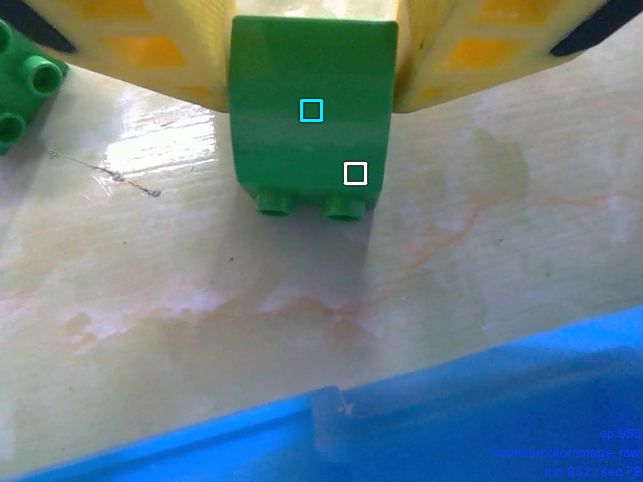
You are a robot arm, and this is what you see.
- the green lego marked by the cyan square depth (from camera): 3.1 inches.
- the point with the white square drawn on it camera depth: 3.3 inches.
